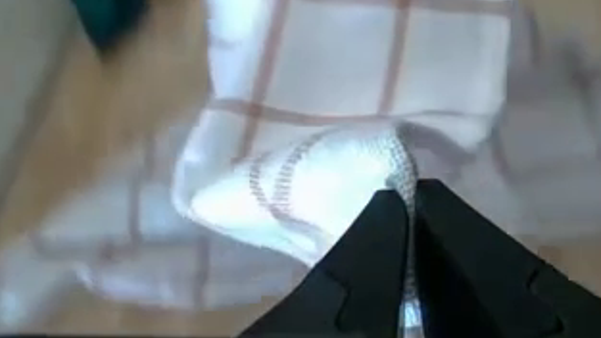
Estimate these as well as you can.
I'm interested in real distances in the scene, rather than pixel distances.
Euclidean distance point <95, 58> to point <402, 229>:
17.9 in
nearer to lens (point <85, 160> / point <402, 229>):
point <402, 229>
true distance point <233, 298> to point <85, 160>:
6.1 in
point <95, 58> camera depth:
19.5 in
point <233, 298> vs point <148, 39> farther:
point <148, 39>
point <511, 296> to point <148, 39> straight line:
18.3 in
